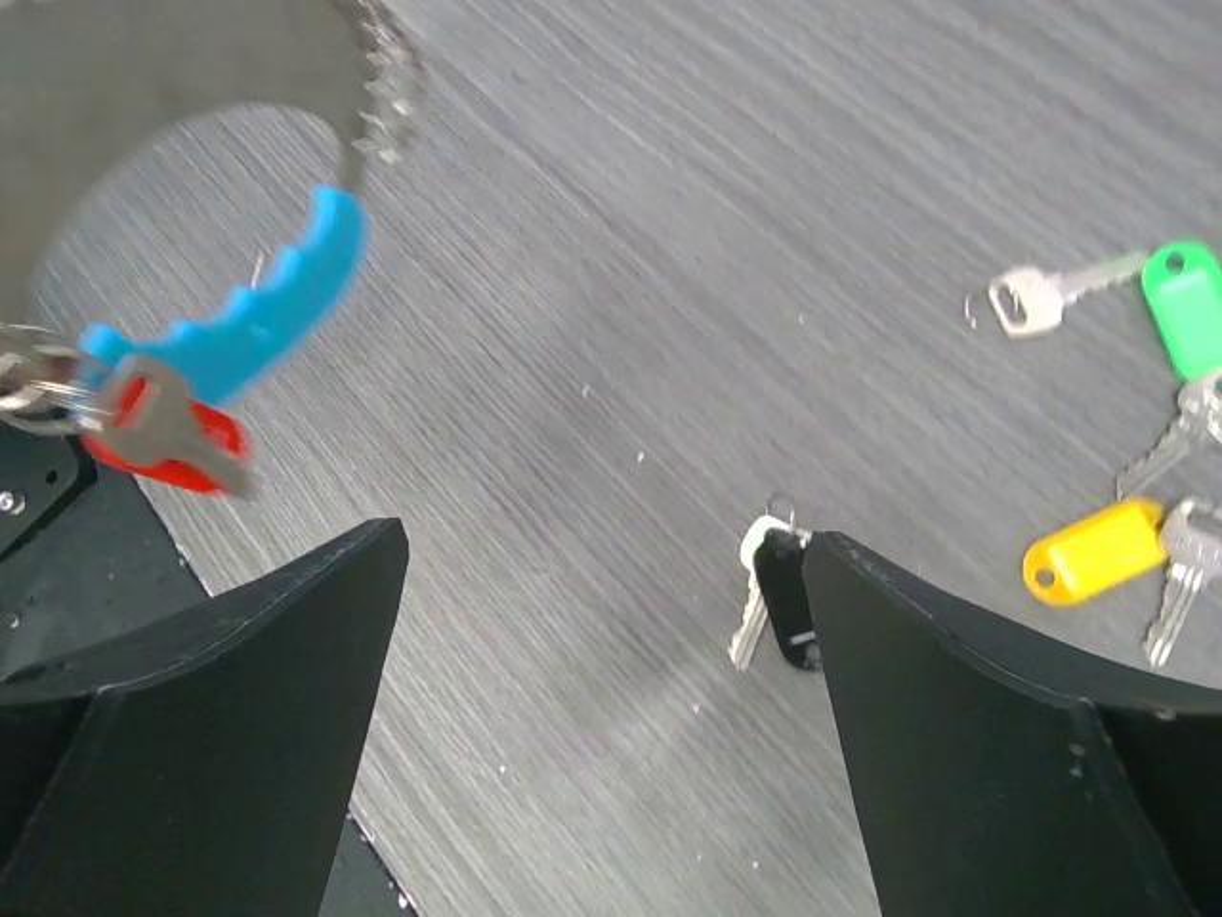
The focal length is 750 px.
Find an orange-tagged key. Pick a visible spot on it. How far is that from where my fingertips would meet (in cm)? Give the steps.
Where the fingertips would meet: pixel (599, 548), depth ≈ 14.9 cm
Orange-tagged key: pixel (1110, 545), depth ≈ 23.4 cm
Forward = object depth - fingertip depth = 23.4 - 14.9 = 8.5 cm
Right of the fingertips ≈ 16.0 cm
Down from the fingertips ≈ 1.0 cm
Total distance = sqrt(forward^2 + right^2 + down^2) = sqrt(8.5^2 + 16.0^2 + 1.0^2) = 18.1 cm
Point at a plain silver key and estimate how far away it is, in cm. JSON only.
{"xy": [163, 430], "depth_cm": 15.9}
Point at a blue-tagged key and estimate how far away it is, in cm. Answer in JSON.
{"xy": [222, 352], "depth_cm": 18.2}
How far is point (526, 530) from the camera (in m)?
0.28
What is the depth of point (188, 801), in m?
0.08
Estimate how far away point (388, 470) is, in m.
0.30
